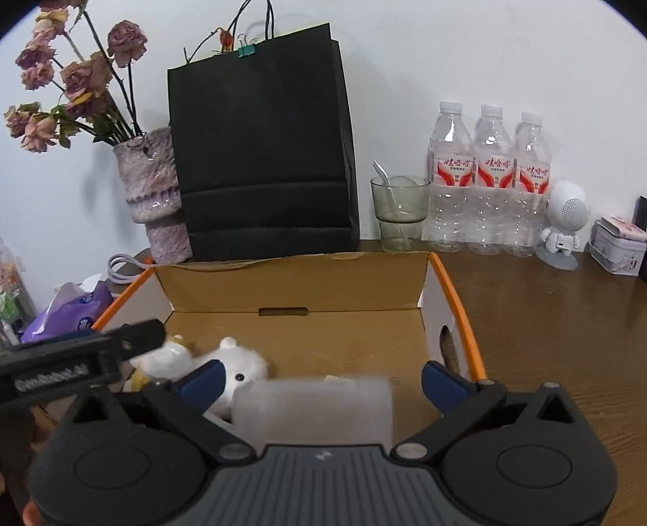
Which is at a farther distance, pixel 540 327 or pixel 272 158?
pixel 272 158

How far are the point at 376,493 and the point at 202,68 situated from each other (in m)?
0.455

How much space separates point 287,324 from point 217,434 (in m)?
0.262

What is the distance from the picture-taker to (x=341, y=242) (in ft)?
1.268

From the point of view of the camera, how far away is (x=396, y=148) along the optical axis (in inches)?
16.05

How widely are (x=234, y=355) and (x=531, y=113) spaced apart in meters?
0.478

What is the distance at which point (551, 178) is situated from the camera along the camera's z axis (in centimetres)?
35.3

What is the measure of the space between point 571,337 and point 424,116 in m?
0.354

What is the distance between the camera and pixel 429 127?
1.235ft

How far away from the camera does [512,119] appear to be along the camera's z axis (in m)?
0.329

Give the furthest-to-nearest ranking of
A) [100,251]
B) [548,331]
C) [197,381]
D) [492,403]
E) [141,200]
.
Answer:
[100,251] → [141,200] → [548,331] → [197,381] → [492,403]

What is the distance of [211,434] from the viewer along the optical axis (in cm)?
6.1

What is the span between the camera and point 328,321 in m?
0.319

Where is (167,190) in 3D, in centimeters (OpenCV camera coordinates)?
(-25.2, -16.1, 41.5)

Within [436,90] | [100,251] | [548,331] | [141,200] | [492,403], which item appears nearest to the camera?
[492,403]

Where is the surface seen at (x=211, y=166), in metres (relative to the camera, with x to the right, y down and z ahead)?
(-0.156, -0.172, 0.368)

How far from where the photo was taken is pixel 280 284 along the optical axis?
0.319 metres

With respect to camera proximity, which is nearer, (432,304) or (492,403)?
(492,403)

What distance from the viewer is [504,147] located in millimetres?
326

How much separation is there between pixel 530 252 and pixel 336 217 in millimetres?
319

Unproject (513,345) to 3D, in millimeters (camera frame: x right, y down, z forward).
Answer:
(190, 54, 257)

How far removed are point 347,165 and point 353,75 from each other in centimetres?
15.9

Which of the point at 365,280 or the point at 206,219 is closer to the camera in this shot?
the point at 365,280
